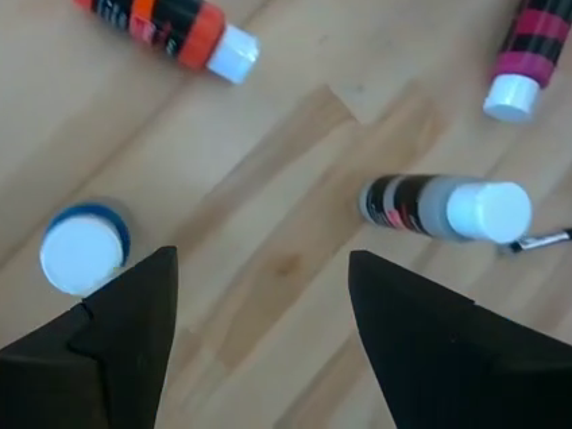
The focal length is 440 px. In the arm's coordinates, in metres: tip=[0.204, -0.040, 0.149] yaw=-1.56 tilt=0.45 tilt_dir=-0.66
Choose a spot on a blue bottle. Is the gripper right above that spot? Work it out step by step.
Blue bottle: pixel (84, 248)
Where the gripper would land: (170, 222)
Gap right in the picture: about -0.045 m
Gap up in the picture: about -0.001 m
Picture right, in the arm's axes = (cos(yaw), sin(yaw)) = (cos(-1.56), sin(-1.56)) = (0.011, -1.000)
Picture up, in the arm's axes = (-sin(yaw), cos(yaw)) = (1.000, 0.011)
Move = gap right * picture right + gap up * picture up = -0.045 * (0.011, -1.000) + (-0.001) * (1.000, 0.011) = (-0.001, 0.045) m
Target = tip + move = (0.204, -0.040) + (-0.001, 0.045) = (0.203, 0.005) m
Distance to move = sqrt((-0.001)^2 + 0.045^2) = 0.045 m
Lined up (within 0.02 m)? 0.045 >= 0.02, so no
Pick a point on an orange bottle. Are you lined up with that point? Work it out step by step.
Orange bottle: pixel (161, 11)
Where the gripper would land: (170, 222)
Gap right in the picture: about -0.010 m
Gap up in the picture: about 0.108 m
Picture right, in the arm's axes = (cos(yaw), sin(yaw)) = (cos(-1.56), sin(-1.56)) = (0.011, -1.000)
Picture up, in the arm's axes = (-sin(yaw), cos(yaw)) = (1.000, 0.011)
Move = gap right * picture right + gap up * picture up = -0.010 * (0.011, -1.000) + 0.108 * (1.000, 0.011) = (0.108, 0.011) m
Target = tip + move = (0.204, -0.040) + (0.108, 0.011) = (0.312, -0.029) m
Distance to move = sqrt(0.108^2 + 0.011^2) = 0.109 m
Lined up (within 0.02 m)? 0.109 >= 0.02, so no
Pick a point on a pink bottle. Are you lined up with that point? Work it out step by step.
Pink bottle: pixel (534, 38)
Where the gripper would land: (170, 222)
Gap right in the picture: about 0.222 m
Gap up in the picture: about 0.114 m
Picture right, in the arm's axes = (cos(yaw), sin(yaw)) = (cos(-1.56), sin(-1.56)) = (0.011, -1.000)
Picture up, in the arm's axes = (-sin(yaw), cos(yaw)) = (1.000, 0.011)
Move = gap right * picture right + gap up * picture up = 0.222 * (0.011, -1.000) + 0.114 * (1.000, 0.011) = (0.116, -0.221) m
Target = tip + move = (0.204, -0.040) + (0.116, -0.221) = (0.320, -0.261) m
Distance to move = sqrt(0.116^2 + (-0.221)^2) = 0.250 m
Lined up (within 0.02 m)? 0.250 >= 0.02, so no
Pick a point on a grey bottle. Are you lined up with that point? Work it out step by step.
Grey bottle: pixel (447, 207)
Where the gripper would land: (170, 222)
Gap right in the picture: about 0.113 m
Gap up in the picture: about 0.011 m
Picture right, in the arm's axes = (cos(yaw), sin(yaw)) = (cos(-1.56), sin(-1.56)) = (0.011, -1.000)
Picture up, in the arm's axes = (-sin(yaw), cos(yaw)) = (1.000, 0.011)
Move = gap right * picture right + gap up * picture up = 0.113 * (0.011, -1.000) + 0.011 * (1.000, 0.011) = (0.012, -0.113) m
Target = tip + move = (0.204, -0.040) + (0.012, -0.113) = (0.216, -0.153) m
Distance to move = sqrt(0.012^2 + (-0.113)^2) = 0.114 m
Lined up (within 0.02 m)? 0.114 >= 0.02, so no
